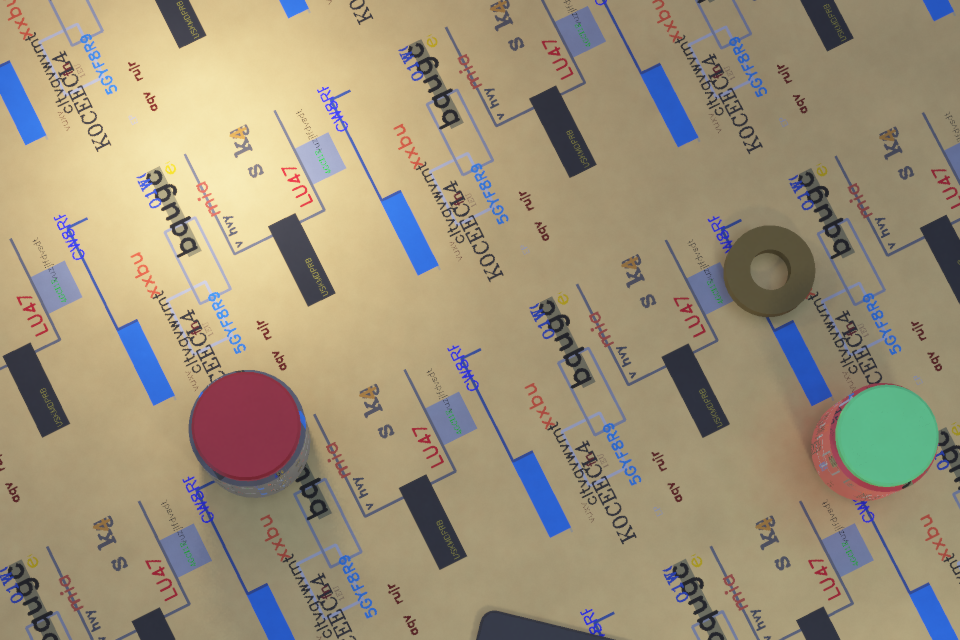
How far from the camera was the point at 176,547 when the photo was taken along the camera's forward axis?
231.6cm

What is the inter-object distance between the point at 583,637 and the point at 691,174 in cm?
37.5

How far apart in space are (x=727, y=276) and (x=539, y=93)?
0.685 ft

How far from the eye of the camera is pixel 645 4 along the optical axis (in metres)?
2.38

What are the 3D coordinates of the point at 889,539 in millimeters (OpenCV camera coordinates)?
(319, 171, 2332)

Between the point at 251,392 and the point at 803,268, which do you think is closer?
the point at 251,392

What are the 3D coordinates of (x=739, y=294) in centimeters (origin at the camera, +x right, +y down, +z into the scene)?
(20.2, -2.0, 233.5)

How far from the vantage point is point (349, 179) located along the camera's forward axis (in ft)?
7.73

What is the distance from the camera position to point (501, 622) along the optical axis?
2.31 metres

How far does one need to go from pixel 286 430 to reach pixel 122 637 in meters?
0.24

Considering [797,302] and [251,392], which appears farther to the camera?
[797,302]

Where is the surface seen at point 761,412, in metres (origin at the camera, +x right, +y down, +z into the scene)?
(0.220, 0.072, 2.342)

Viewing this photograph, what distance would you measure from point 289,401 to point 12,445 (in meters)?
0.26

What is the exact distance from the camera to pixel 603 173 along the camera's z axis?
2.36m

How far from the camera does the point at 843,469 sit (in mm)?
2231

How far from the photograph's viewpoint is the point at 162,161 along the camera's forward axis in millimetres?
2354

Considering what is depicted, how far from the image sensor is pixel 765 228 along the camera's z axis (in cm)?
234.2

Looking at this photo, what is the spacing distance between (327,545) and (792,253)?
1.405 ft

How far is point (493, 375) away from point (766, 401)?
215 millimetres

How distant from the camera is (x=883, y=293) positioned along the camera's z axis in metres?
2.36
